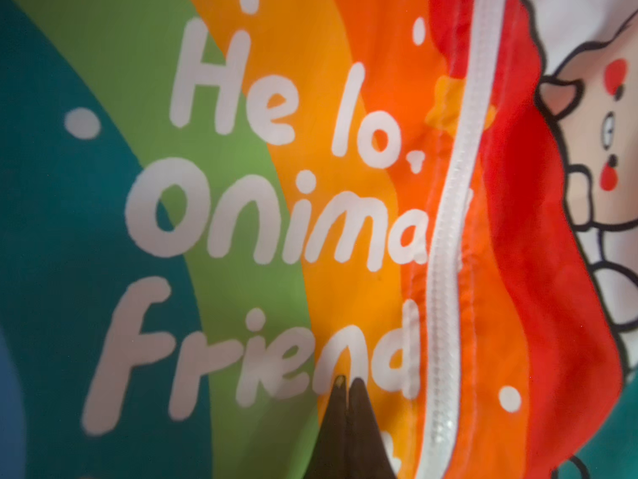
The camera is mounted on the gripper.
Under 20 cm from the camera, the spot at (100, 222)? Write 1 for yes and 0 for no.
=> 1
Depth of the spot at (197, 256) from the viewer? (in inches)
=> about 3.4 in
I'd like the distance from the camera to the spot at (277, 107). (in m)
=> about 0.090 m
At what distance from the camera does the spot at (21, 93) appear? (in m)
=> about 0.072 m
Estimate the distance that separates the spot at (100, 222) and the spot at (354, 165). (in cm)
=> about 7.5 cm
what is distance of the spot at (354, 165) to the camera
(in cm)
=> about 9.9 cm
